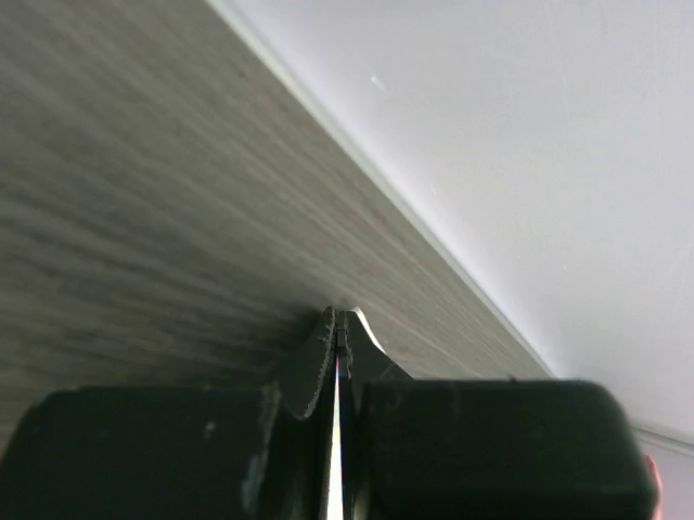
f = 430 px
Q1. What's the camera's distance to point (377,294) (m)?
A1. Somewhere near 0.177 metres.

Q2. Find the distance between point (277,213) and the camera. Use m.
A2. I'd estimate 0.129 metres.

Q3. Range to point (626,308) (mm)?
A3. 269 millimetres.

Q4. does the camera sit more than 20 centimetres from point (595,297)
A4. Yes.

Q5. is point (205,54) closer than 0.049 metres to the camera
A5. No.

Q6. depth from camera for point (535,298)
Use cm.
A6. The depth is 29.2 centimetres.

